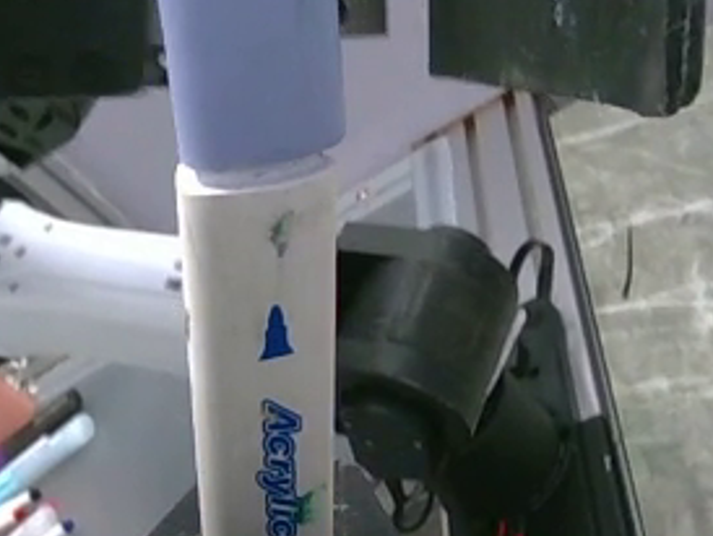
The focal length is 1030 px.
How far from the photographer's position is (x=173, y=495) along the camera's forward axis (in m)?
0.632

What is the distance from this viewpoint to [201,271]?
0.085 metres

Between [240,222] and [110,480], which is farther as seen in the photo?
[110,480]

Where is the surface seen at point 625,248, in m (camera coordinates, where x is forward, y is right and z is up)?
(0.535, 0.138, 0.009)

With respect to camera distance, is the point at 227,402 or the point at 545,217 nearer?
the point at 227,402

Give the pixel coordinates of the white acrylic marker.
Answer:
(261, 498)

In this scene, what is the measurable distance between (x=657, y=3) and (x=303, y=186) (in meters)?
0.041

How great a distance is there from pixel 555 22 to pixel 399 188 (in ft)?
1.880

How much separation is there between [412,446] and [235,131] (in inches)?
12.42

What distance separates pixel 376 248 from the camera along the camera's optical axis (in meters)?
0.400

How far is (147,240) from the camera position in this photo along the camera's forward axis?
1.476 feet

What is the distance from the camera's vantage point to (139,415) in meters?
0.717

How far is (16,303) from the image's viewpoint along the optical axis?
45.1cm

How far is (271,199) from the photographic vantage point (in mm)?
82

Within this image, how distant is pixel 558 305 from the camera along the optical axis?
1.758ft

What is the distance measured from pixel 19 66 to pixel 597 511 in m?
0.347

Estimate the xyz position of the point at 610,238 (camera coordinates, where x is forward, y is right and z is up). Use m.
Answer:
(0.548, 0.133, 0.015)

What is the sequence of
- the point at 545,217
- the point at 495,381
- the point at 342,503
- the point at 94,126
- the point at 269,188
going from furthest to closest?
1. the point at 94,126
2. the point at 545,217
3. the point at 495,381
4. the point at 342,503
5. the point at 269,188
